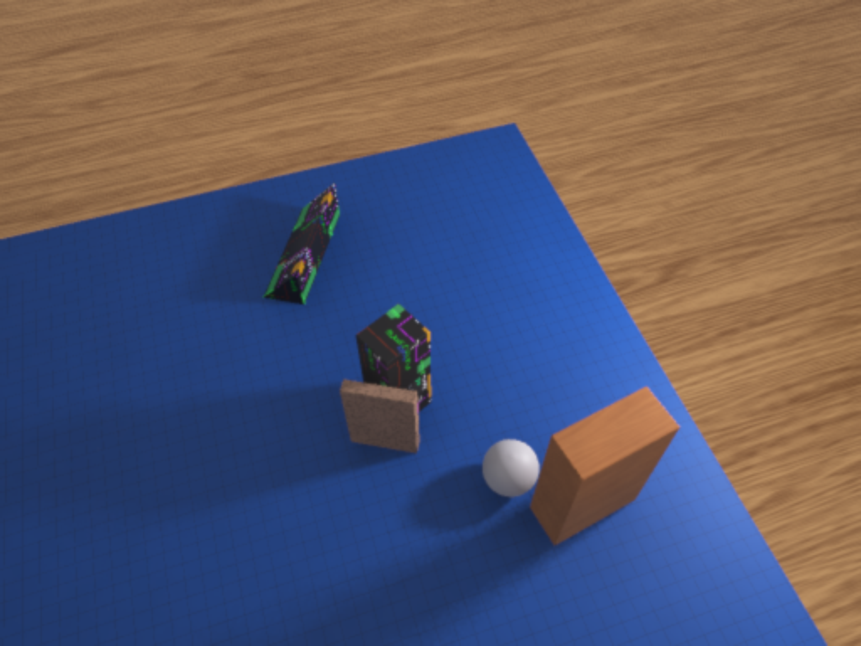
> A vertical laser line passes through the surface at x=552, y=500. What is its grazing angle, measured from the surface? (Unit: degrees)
0 degrees
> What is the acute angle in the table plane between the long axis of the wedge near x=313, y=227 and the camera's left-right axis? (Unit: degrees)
78 degrees
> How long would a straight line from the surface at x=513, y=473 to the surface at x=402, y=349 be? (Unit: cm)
16.4 centimeters
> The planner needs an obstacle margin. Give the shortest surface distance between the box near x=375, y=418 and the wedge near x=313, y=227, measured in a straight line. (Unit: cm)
18.4 centimeters
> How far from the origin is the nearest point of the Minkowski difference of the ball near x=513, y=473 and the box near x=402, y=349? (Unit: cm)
9.2 centimeters
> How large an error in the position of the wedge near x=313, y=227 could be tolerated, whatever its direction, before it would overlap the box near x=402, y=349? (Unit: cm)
16.0 centimeters
